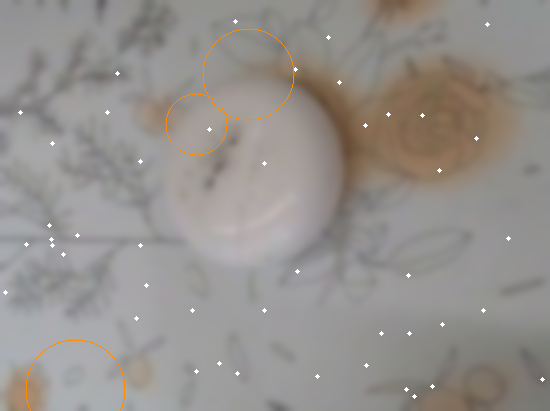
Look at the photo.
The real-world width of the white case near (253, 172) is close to 4.8 cm.
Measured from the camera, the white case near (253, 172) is 17.5 cm away.
